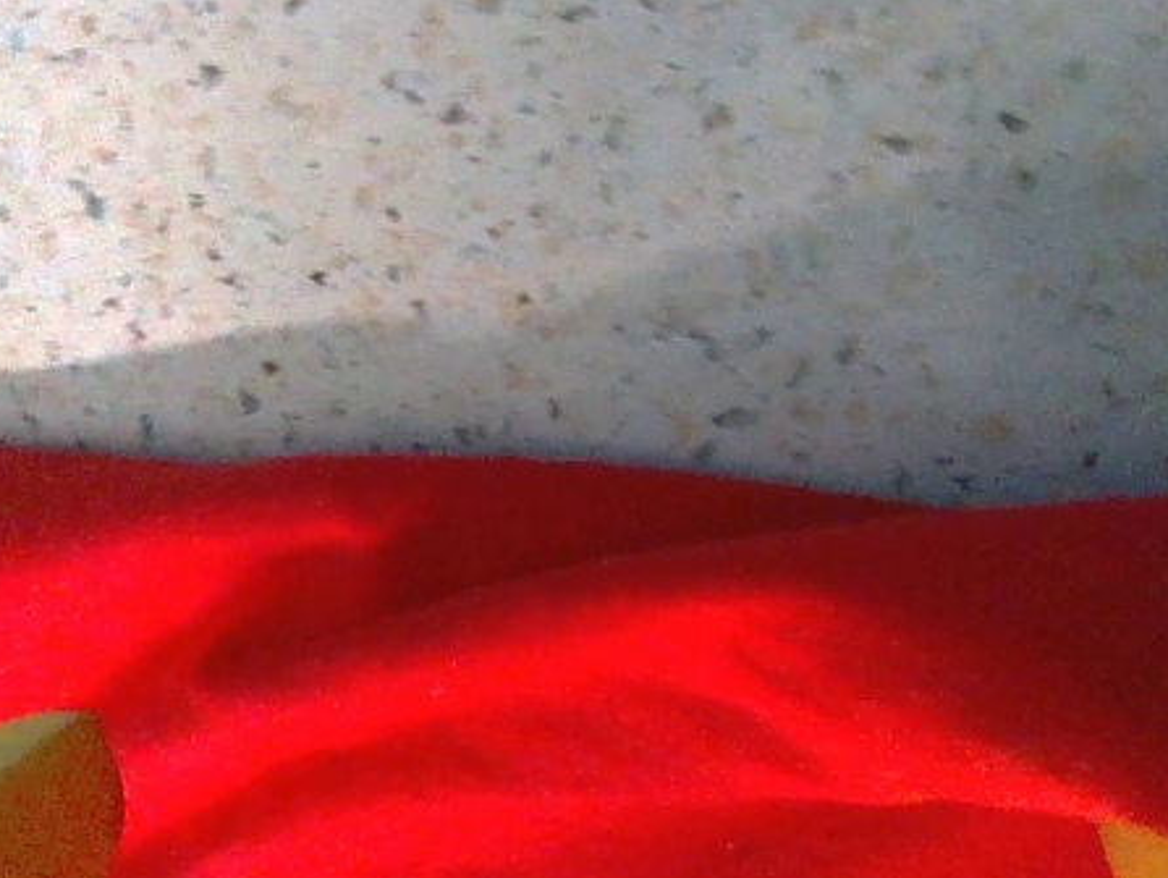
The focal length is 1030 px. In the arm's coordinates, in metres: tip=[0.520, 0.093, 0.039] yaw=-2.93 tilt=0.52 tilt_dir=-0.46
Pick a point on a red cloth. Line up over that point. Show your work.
Red cloth: pixel (614, 714)
Spot straight below the gripper: (651, 712)
Offset right in the picture ≈ -0.005 m
Offset up in the picture ≈ -0.002 m
Picture right, in the arm's axes = (cos(yaw), sin(yaw)) = (cos(-2.93), sin(-2.93)) = (-0.978, -0.210)
Picture up, in the arm's axes = (-sin(yaw), cos(yaw)) = (0.210, -0.978)
Move = offset right × picture right + offset up × picture up = -0.005 × (-0.978, -0.210) + (-0.002) × (0.210, -0.978) = (0.004, 0.003) m
New position = tip + move = (0.520, 0.093) + (0.004, 0.003) = (0.524, 0.096) m
Distance to move = √(0.004² + 0.003²) = 0.005 m
Already lined up (within 0.02 m)? 0.005 < 0.02, so yes
